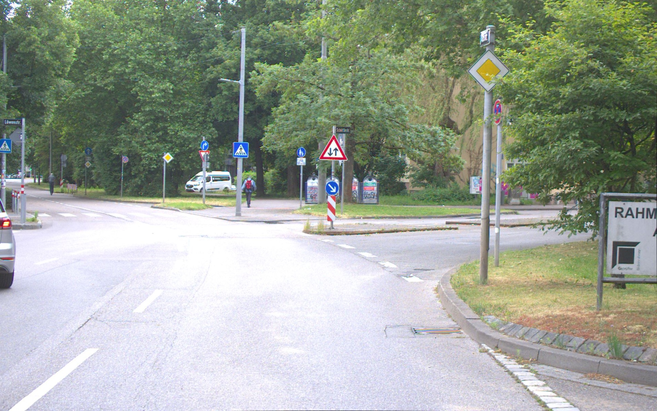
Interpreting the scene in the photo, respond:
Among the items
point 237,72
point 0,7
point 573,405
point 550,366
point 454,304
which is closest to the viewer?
point 573,405

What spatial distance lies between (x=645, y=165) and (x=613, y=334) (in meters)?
5.07

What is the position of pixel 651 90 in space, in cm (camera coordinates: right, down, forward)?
(392, -133, 1415)

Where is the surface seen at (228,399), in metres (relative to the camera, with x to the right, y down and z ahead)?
(-0.69, 1.39, 8.29)

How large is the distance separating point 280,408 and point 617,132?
7.81m

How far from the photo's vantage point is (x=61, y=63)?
162ft

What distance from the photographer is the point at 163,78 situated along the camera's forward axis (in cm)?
7990

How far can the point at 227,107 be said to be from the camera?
7955cm

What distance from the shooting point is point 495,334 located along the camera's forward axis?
1092 centimetres

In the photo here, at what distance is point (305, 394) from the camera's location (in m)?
8.47

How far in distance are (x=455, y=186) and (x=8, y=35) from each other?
31.8 metres

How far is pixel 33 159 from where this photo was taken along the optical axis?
5347cm

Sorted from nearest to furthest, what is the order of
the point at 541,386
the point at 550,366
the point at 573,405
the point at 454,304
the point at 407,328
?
the point at 573,405
the point at 541,386
the point at 550,366
the point at 407,328
the point at 454,304

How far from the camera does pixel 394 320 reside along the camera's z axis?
13106 mm

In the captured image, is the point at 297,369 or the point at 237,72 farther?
the point at 237,72

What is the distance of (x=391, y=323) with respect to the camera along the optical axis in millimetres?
12684

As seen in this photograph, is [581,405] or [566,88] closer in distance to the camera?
[581,405]

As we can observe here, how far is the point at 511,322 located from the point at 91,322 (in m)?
4.51

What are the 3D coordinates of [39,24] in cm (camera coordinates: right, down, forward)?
(-1229, -752, 5032)

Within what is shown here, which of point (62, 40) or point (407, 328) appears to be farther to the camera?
point (62, 40)

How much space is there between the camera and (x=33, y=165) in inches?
2094

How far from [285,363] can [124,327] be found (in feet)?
10.0

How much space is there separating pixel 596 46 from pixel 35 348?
25.9 feet
